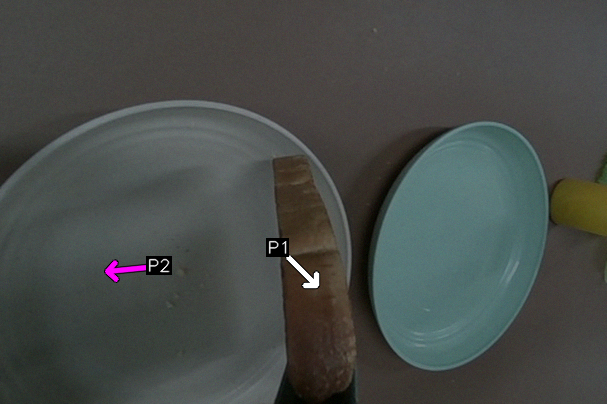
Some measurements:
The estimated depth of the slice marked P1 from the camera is 13 cm.
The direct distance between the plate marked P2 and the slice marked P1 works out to 16 cm.
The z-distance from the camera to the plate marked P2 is 25 cm.
